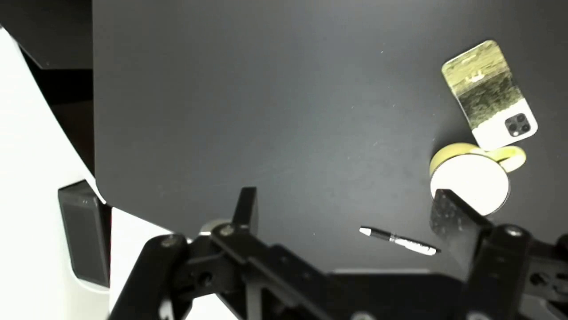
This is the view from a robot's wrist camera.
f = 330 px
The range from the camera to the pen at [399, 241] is 22.9 inches.
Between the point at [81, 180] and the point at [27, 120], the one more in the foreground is the point at [27, 120].
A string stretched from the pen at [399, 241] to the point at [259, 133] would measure 12.5 inches.
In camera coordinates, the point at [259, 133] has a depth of 23.9 inches.
